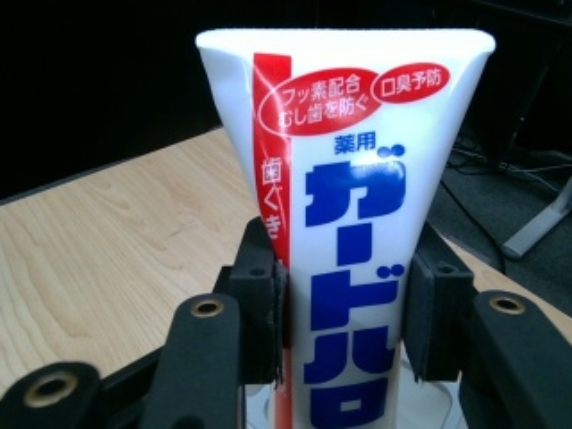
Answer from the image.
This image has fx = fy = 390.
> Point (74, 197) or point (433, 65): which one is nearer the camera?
point (433, 65)
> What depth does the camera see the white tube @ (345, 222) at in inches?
3.0
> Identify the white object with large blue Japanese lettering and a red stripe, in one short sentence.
It is a tube of toothpaste.
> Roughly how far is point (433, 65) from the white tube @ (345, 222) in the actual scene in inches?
1.3
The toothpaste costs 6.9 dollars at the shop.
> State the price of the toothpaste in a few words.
6.9 dollars
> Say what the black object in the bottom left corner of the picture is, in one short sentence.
It is part of a black gripper.
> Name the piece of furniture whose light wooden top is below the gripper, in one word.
Table
